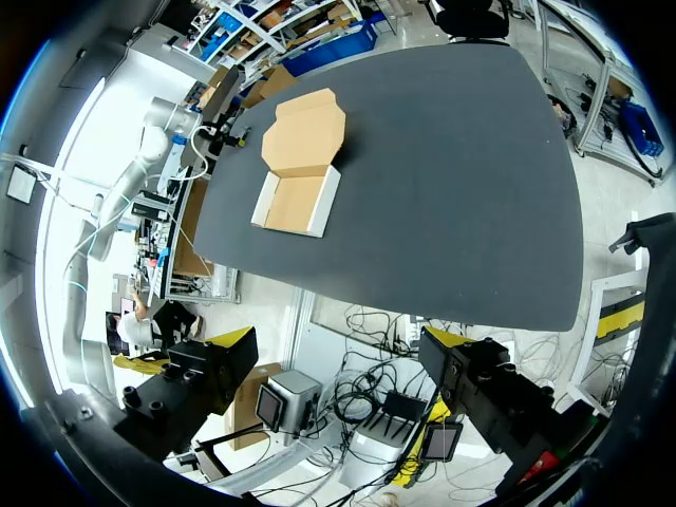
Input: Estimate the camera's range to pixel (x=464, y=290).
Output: Approximately 28.5 cm
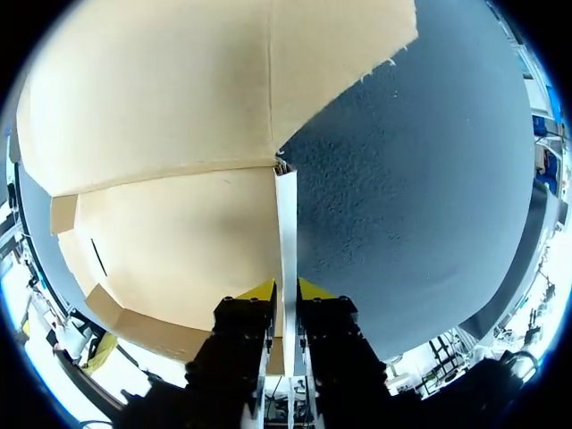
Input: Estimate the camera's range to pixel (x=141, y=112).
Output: Approximately 7.3 cm
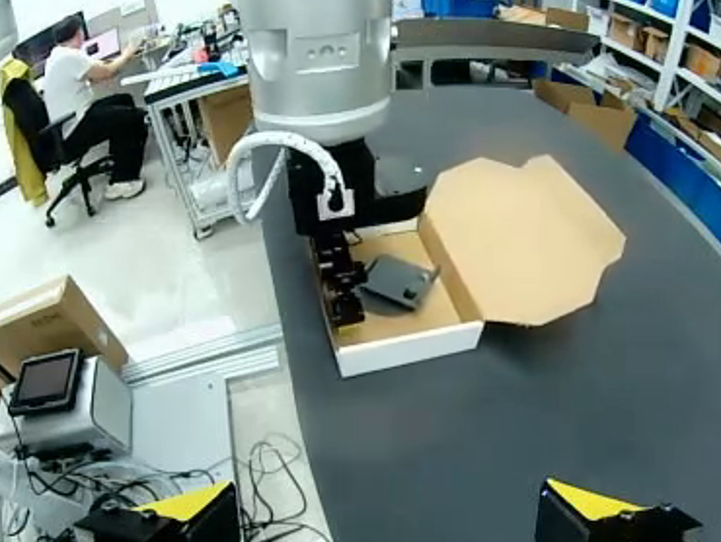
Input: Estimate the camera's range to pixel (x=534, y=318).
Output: Approximately 36.0 cm
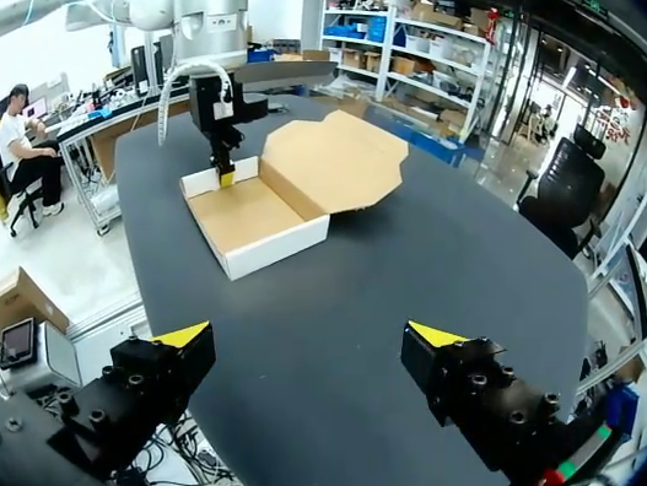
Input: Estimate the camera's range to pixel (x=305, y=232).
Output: Approximately 31.4 cm
